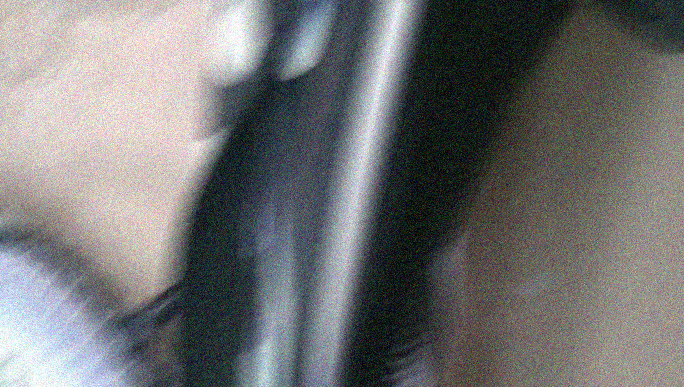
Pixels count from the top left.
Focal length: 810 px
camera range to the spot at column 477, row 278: 0.28 m
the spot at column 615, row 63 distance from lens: 0.25 m
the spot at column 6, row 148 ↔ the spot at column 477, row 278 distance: 0.27 m
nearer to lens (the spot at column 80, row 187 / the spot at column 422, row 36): the spot at column 422, row 36
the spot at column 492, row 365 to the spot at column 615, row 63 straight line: 0.11 m
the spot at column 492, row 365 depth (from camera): 0.28 m
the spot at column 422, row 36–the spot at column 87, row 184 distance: 0.33 m
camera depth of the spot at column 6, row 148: 0.43 m
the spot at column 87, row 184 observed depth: 0.40 m
